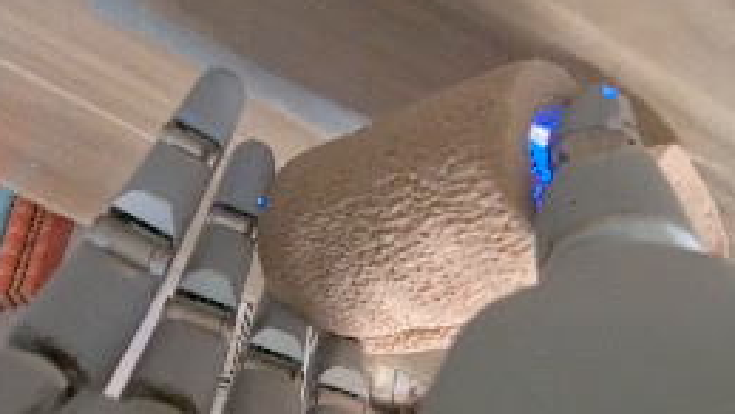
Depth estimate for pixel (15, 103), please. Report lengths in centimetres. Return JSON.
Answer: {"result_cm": 32.4}
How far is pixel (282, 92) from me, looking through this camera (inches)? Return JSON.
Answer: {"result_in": 9.9}
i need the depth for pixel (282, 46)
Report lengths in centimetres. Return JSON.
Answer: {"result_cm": 23.0}
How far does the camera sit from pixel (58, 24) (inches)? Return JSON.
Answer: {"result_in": 10.2}
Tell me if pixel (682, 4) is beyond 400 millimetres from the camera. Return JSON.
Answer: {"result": false}
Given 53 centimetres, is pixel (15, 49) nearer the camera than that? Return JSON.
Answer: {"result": true}
